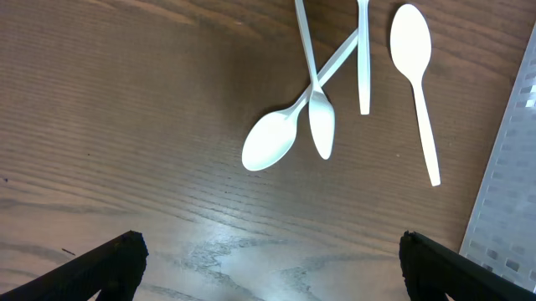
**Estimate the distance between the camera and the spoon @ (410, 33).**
24.2 centimetres.

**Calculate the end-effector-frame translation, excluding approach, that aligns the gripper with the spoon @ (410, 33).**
12.6 centimetres right, 6.1 centimetres up.

